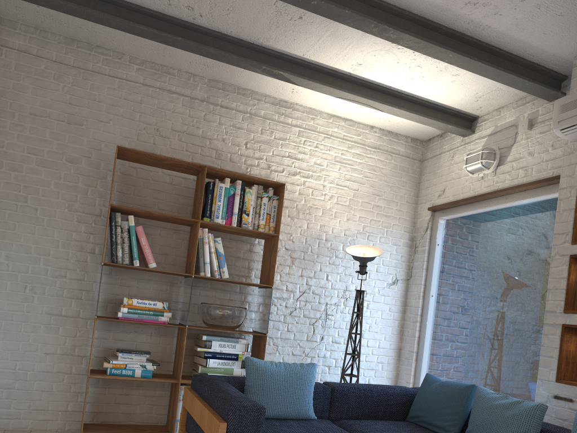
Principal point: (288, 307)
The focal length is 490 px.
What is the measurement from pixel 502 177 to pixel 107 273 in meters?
3.27

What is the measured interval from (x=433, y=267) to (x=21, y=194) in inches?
141

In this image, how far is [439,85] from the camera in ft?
12.6

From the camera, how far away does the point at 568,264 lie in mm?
3128

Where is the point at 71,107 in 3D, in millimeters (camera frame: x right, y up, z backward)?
(-1676, 1552, -3800)

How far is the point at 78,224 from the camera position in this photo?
3.84 metres

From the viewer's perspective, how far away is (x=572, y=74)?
326cm

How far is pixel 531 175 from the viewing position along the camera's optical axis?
370 centimetres

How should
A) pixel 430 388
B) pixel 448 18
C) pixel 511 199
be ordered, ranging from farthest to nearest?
pixel 511 199
pixel 430 388
pixel 448 18

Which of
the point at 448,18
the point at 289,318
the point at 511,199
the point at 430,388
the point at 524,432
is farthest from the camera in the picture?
the point at 289,318

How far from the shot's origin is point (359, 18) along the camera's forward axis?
2899 mm

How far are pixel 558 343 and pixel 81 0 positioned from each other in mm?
3776

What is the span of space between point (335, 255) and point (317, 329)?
72 centimetres

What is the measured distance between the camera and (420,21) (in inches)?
120

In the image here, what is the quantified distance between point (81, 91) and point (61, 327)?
1.84 m

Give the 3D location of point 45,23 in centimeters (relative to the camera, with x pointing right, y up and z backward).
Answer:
(-179, 210, -363)

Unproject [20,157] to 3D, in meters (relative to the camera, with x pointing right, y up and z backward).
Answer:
(-2.01, 1.13, -3.68)

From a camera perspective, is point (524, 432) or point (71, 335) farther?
point (71, 335)

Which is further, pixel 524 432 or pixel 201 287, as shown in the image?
pixel 201 287

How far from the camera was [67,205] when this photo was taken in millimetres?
3812

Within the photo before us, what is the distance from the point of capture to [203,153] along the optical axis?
13.7 ft

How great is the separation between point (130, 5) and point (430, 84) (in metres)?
2.26

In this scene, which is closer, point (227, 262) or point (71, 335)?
point (71, 335)
